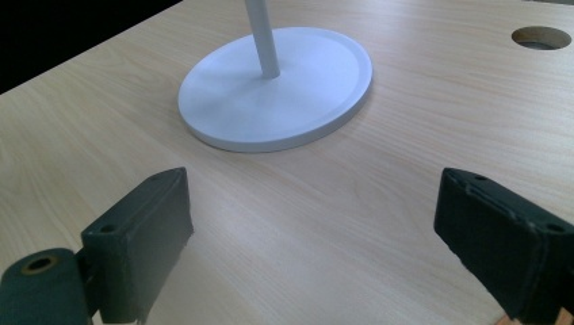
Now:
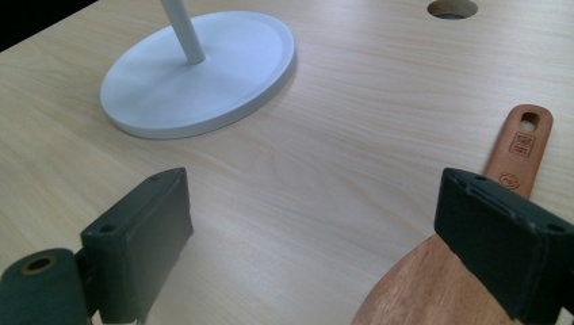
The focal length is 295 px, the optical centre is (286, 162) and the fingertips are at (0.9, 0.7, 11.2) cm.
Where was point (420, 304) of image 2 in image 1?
out of view
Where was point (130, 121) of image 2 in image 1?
[208, 131]
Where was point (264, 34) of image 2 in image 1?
[341, 55]
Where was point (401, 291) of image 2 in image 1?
out of view
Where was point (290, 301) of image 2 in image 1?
out of view
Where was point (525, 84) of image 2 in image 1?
out of view
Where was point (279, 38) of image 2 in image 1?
[356, 60]
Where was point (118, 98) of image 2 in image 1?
[195, 106]
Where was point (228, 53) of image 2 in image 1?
[303, 70]
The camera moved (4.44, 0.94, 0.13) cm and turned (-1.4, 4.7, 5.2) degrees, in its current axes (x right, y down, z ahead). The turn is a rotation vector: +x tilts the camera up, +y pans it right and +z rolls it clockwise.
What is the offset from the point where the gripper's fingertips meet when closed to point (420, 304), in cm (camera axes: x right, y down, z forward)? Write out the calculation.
In image 1: out of view, so can't triangulate
Estimated depth ≈ 14.1 cm
Right of the camera = (x - centre x) × depth / focal length = (420 - 286) × 14.1 / 295 = 6.4 cm
Down from the camera = (y - centre y) × depth / focal length = (304 - 162) × 14.1 / 295 = 6.8 cm
From the fingertips = (right, down, depth) - fingertips = (6.4, 6.8, 14.1) - (0.9, 0.7, 11.2) = (5.5, 6.1, 2.9) cm
Is that point where the fingertips would close? no
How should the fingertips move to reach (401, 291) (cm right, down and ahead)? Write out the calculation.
In image 1: out of view, so can't triangulate
Estimated depth ≈ 14.6 cm
Right of the camera = (x - centre x) × depth / focal length = (401 - 286) × 14.6 / 295 = 5.7 cm
Down from the camera = (y - centre y) × depth / focal length = (291 - 162) × 14.6 / 295 = 6.4 cm
From the fingertips = (right, down, depth) - fingertips = (5.7, 6.4, 14.6) - (0.9, 0.7, 11.2) = (4.8, 5.7, 3.4) cm
Is that point where the fingertips would close? no
